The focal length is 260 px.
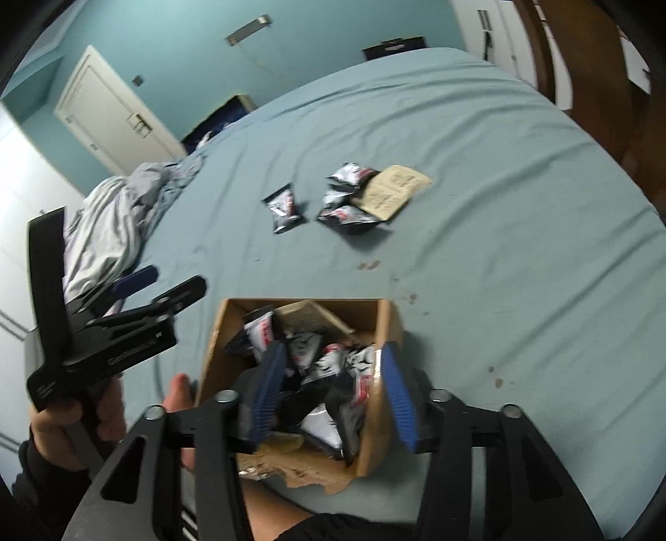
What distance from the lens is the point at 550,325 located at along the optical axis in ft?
0.554

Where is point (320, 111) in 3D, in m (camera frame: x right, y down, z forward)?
(-0.032, -0.454, 0.572)

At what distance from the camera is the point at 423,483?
16.0 cm

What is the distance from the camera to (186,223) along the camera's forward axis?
0.569 meters

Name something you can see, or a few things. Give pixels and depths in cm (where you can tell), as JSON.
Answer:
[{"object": "tan sachet", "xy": [391, 192], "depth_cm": 31.1}, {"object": "cardboard box", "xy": [389, 329], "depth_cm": 18.3}, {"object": "white door", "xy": [113, 117]}]

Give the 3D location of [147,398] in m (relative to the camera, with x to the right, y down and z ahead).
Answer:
(-0.338, 0.211, 0.341)

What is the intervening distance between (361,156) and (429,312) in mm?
290

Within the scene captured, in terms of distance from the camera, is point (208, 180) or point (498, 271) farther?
point (208, 180)

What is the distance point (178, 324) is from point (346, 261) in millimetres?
316

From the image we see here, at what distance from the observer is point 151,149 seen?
1722mm

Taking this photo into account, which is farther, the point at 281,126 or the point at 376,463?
the point at 281,126

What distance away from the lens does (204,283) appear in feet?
0.626

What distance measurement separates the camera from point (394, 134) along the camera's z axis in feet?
1.273

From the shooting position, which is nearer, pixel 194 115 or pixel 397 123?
pixel 397 123

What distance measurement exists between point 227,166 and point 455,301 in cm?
68.6

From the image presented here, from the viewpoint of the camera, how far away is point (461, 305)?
0.730 feet

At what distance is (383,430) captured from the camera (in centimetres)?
16.9

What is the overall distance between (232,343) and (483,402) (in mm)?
244
